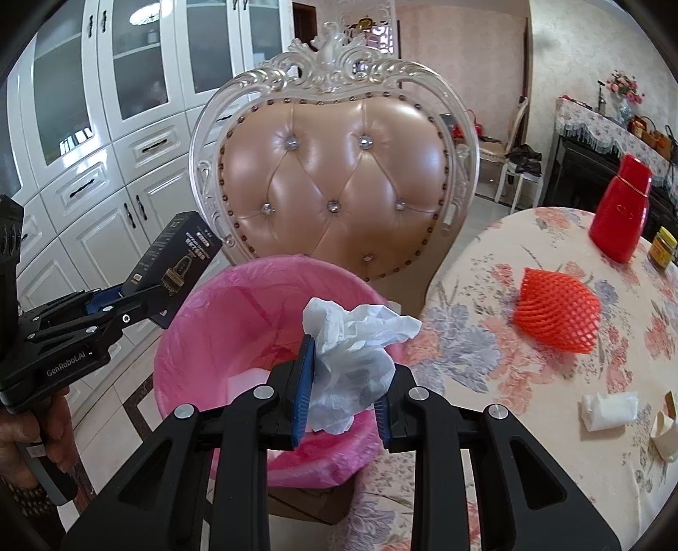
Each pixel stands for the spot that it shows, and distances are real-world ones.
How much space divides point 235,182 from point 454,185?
1.327 ft

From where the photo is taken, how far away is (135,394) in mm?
915

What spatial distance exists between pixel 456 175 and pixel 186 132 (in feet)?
3.825

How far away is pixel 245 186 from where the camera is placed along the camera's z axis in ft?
1.419

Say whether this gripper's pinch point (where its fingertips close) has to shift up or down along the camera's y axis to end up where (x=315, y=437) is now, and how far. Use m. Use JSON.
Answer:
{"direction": "down", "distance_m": 0.078}

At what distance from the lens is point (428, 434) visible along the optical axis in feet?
0.189

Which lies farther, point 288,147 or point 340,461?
point 288,147

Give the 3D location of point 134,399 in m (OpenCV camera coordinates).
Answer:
(-1.028, 0.595, 0.892)

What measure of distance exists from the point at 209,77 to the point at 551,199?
2.553 meters

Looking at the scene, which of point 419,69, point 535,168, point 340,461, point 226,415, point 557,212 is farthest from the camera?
point 535,168

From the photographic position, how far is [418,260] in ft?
1.749

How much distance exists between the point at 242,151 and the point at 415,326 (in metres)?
0.435

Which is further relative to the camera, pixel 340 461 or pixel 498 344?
pixel 498 344

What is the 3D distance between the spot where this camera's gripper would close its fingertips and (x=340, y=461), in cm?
8.6

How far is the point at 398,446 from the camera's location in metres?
0.064

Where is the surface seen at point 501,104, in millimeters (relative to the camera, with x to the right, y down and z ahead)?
(2181, -2383, 2425)

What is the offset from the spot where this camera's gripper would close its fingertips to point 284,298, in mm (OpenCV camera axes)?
(-73, -13, 205)

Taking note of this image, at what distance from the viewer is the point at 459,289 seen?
307mm

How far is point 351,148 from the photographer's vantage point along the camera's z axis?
393 mm

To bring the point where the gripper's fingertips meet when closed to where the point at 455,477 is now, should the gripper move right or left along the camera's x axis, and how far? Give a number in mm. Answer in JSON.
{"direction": "right", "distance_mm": 25}

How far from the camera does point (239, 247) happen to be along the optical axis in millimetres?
505

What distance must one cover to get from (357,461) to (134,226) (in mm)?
1235

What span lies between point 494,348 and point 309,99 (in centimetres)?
47.8

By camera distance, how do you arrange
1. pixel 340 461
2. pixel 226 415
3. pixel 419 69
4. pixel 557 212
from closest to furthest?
pixel 226 415, pixel 340 461, pixel 419 69, pixel 557 212

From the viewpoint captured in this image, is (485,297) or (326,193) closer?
(485,297)

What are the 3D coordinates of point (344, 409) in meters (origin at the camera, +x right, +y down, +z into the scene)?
(0.002, 0.052, 0.097)

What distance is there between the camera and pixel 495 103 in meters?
2.476
